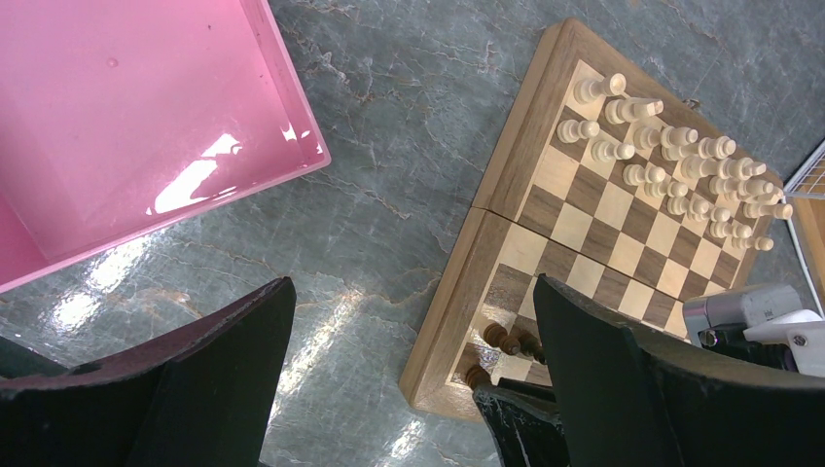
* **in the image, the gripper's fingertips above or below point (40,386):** Above.
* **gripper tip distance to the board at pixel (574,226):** 20cm.
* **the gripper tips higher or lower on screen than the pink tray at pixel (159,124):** Lower.
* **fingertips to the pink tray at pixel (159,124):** 17cm.
